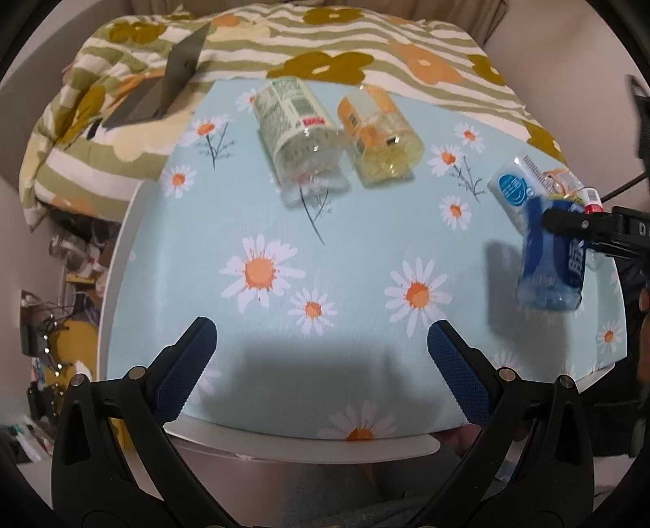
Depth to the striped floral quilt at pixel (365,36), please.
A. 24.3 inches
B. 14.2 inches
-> A
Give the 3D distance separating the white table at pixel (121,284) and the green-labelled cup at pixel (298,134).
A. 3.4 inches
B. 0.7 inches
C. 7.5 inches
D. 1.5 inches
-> C
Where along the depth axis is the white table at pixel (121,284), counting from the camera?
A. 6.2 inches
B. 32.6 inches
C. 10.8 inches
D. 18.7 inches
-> A
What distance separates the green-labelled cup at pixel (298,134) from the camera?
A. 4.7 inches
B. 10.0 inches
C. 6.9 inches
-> C
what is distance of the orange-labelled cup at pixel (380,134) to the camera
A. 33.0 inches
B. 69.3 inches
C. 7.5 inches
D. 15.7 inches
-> C
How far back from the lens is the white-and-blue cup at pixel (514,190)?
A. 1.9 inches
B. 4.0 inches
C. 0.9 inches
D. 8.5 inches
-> D
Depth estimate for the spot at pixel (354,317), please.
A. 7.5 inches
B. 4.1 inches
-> A
